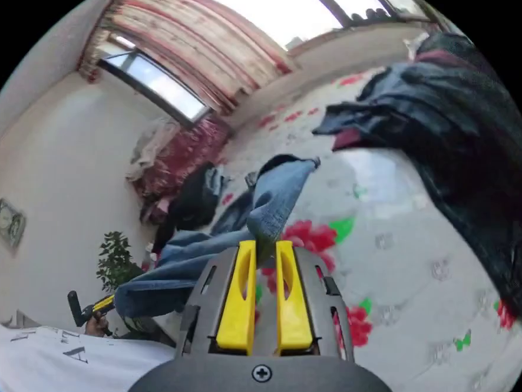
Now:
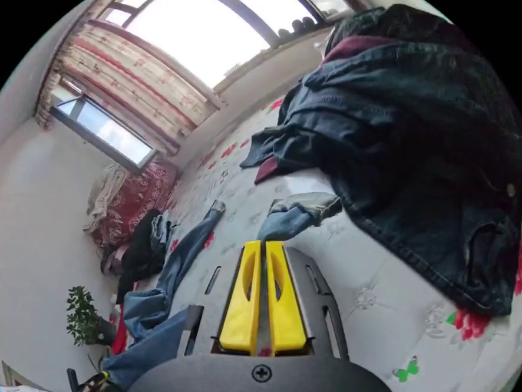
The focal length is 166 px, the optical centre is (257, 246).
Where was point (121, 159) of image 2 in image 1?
[173, 112]
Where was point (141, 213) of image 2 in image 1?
[189, 166]
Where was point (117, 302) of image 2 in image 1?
[153, 250]
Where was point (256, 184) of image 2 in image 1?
[333, 151]
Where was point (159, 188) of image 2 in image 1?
[210, 145]
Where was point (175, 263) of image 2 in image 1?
[231, 216]
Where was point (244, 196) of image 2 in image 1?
[318, 160]
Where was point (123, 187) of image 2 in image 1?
[173, 139]
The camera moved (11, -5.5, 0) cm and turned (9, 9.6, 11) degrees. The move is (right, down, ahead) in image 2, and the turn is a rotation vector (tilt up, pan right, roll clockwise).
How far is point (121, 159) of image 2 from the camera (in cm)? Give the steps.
In image 1: (173, 112)
Lens distortion: too large to triangulate
Estimated depth ≈ 104.9 cm
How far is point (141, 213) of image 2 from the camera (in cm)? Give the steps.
In image 1: (189, 166)
Lens distortion: too large to triangulate
Estimated depth ≈ 116.8 cm
